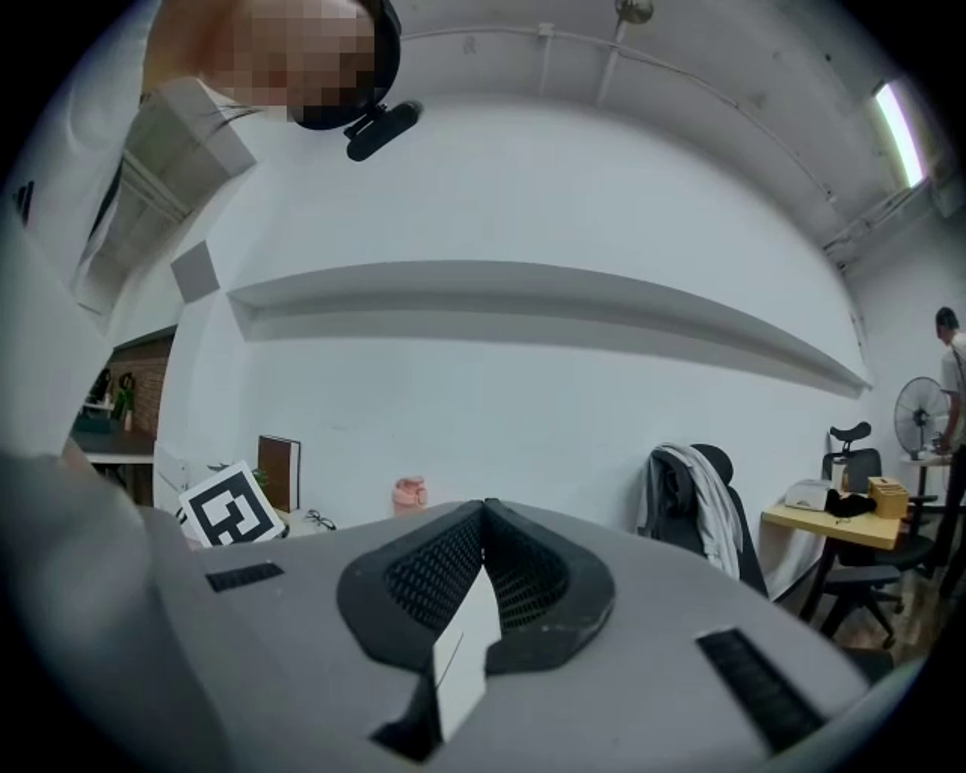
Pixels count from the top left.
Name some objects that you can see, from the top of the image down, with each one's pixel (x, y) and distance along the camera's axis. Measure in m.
pink bag: [409, 494], 0.497 m
wooden table: [299, 524], 0.477 m

